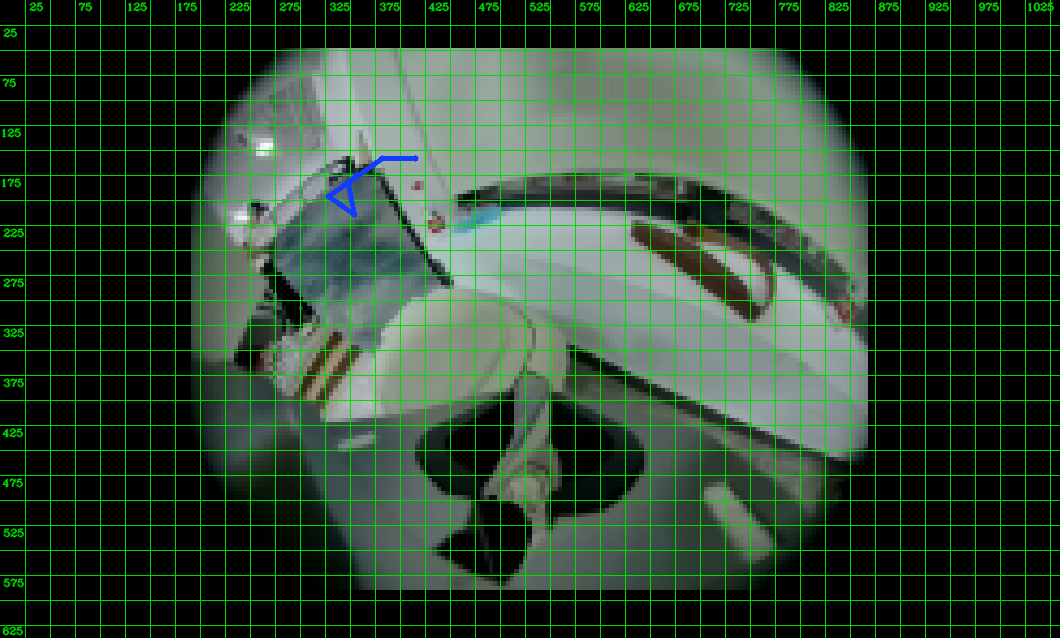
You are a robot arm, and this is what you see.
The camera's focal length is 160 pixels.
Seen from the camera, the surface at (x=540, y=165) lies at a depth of 30.3 cm.
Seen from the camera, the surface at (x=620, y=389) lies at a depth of 43.4 cm.
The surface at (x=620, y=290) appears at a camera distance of 20.1 cm.
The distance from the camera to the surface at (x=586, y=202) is 39.1 cm.
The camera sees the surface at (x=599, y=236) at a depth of 27.8 cm.
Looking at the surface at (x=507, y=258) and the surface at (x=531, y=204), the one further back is the surface at (x=531, y=204).
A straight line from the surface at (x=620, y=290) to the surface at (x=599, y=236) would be 14.3 cm long.
